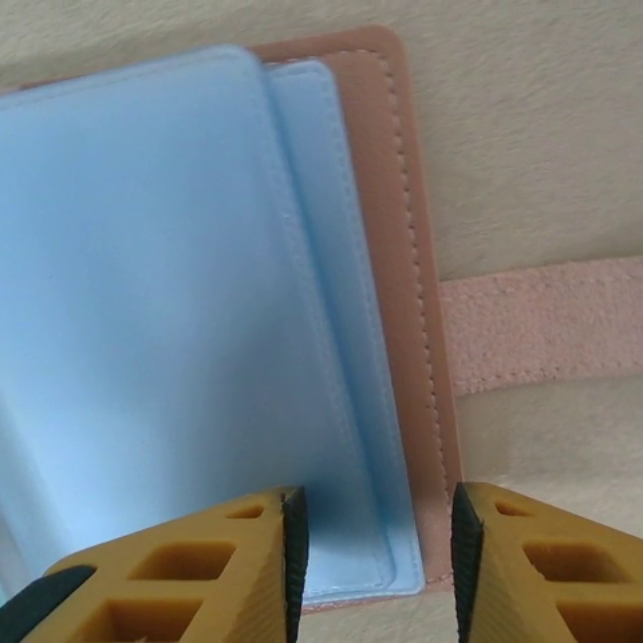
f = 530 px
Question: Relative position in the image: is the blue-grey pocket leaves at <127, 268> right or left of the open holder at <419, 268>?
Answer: left

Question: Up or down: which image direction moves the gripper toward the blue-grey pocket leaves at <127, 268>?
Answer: up

